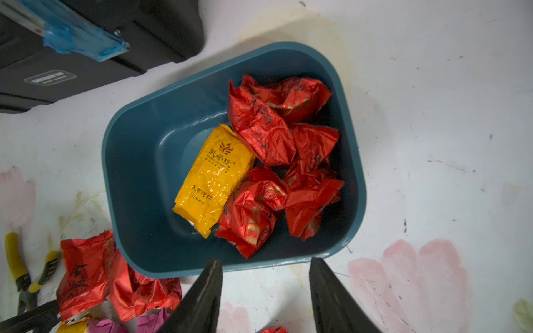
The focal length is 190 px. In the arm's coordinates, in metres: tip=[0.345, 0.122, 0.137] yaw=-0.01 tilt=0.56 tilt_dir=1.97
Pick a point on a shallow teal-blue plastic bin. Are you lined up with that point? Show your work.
Shallow teal-blue plastic bin: pixel (158, 131)
Spot straight below the gripper: (290, 215)
Error right in the picture ≈ -0.166 m
Error up in the picture ≈ 0.094 m
Picture right, in the arm's axes = (cos(yaw), sin(yaw)) = (cos(-0.01), sin(-0.01)) = (1.000, -0.010)
Picture up, in the arm's axes = (-sin(yaw), cos(yaw)) = (0.010, 1.000)
Move = error right × picture right + error up × picture up = -0.166 × (1.000, -0.010) + 0.094 × (0.010, 1.000) = (-0.165, 0.096) m
Goal = tip + move = (0.345, 0.122) + (-0.165, 0.096) = (0.180, 0.218) m
Length of the move = √((-0.165)² + 0.096²) = 0.191 m
Lined up (within 0.02 m)? 0.191 ≥ 0.02, so no
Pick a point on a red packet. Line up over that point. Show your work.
Red packet: pixel (87, 254)
Spot straight below the gripper: (290, 215)
Error right in the picture ≈ -0.265 m
Error up in the picture ≈ -0.058 m
Picture right, in the arm's axes = (cos(yaw), sin(yaw)) = (cos(-0.01), sin(-0.01)) = (1.000, -0.010)
Picture up, in the arm's axes = (-sin(yaw), cos(yaw)) = (0.010, 1.000)
Move = error right × picture right + error up × picture up = -0.265 × (1.000, -0.010) + (-0.058) × (0.010, 1.000) = (-0.266, -0.055) m
Goal = tip + move = (0.345, 0.122) + (-0.266, -0.055) = (0.079, 0.067) m
Length of the move = √((-0.266)² + (-0.055)²) = 0.272 m
Lined up to begin with (within 0.02 m)? 0.272 ≥ 0.02, so no
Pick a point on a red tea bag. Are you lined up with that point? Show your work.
Red tea bag: pixel (247, 220)
Spot straight below the gripper: (290, 215)
Error right in the picture ≈ -0.034 m
Error up in the picture ≈ 0.005 m (measured parallel to the ground, though from here the point appears below the landing spot)
Picture right, in the arm's axes = (cos(yaw), sin(yaw)) = (cos(-0.01), sin(-0.01)) = (1.000, -0.010)
Picture up, in the arm's axes = (-sin(yaw), cos(yaw)) = (0.010, 1.000)
Move = error right × picture right + error up × picture up = -0.034 × (1.000, -0.010) + 0.005 × (0.010, 1.000) = (-0.034, 0.005) m
Goal = tip + move = (0.345, 0.122) + (-0.034, 0.005) = (0.311, 0.127) m
Length of the move = √((-0.034)² + 0.005²) = 0.034 m
Lined up (within 0.02 m)? 0.034 ≥ 0.02, so no
